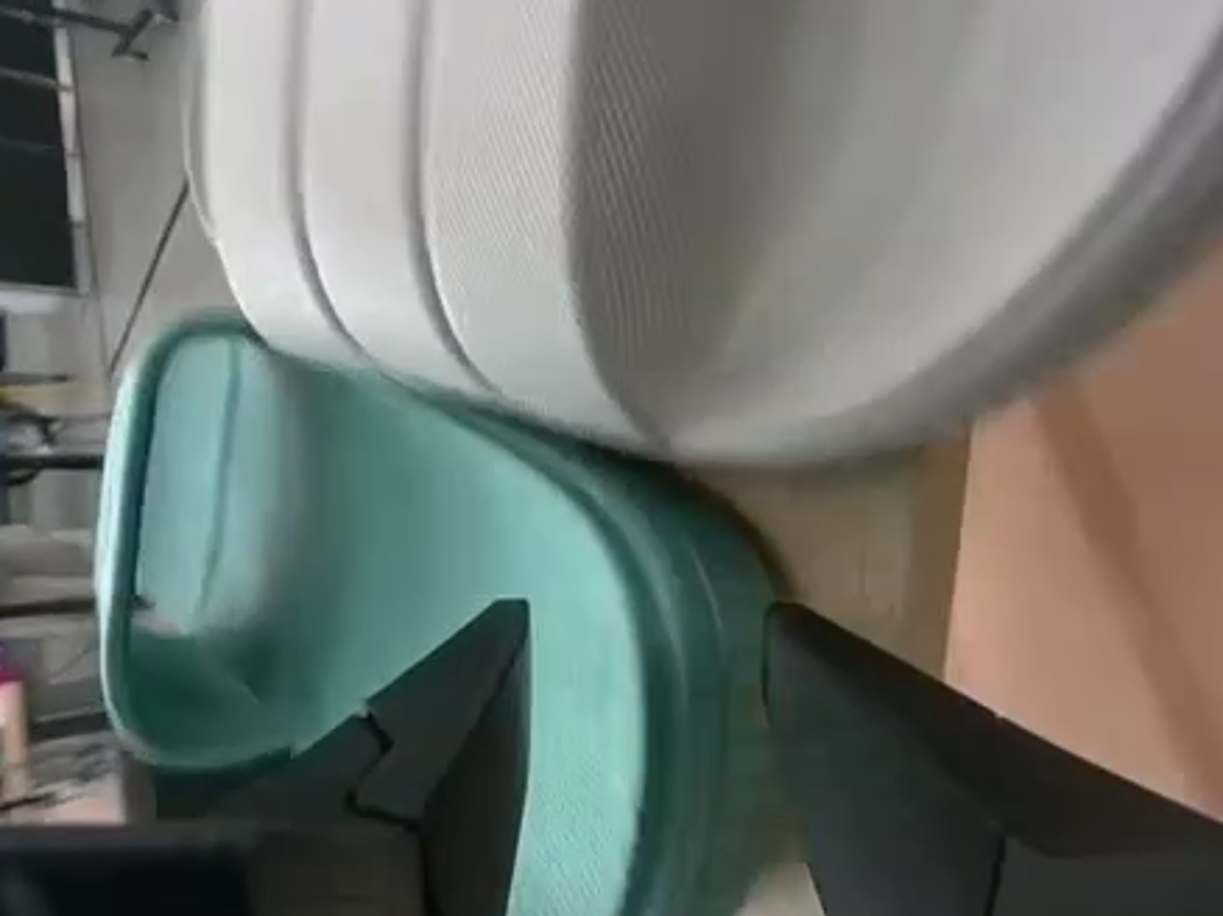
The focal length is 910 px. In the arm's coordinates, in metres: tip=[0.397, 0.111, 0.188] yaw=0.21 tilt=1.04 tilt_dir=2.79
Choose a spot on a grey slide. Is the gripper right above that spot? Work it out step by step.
Grey slide: pixel (727, 196)
Going straight down, the gripper lands at: (673, 637)
Gap right in the picture ≈ 0.025 m
Gap up in the picture ≈ 0.044 m
Picture right, in the arm's axes = (cos(yaw), sin(yaw)) = (cos(0.21), sin(0.21)) = (0.978, 0.208)
Picture up, in the arm's axes = (-sin(yaw), cos(yaw)) = (-0.208, 0.978)
Move = gap right · picture right + gap up · picture up = 0.025 · (0.978, 0.208) + 0.044 · (-0.208, 0.978) = (0.015, 0.048) m
Goal = tip + move = (0.397, 0.111) + (0.015, 0.048) = (0.412, 0.159) m
Length of the move = √(0.015² + 0.048²) = 0.050 m
Lined up (within 0.02 m)? 0.050 ≥ 0.02, so no
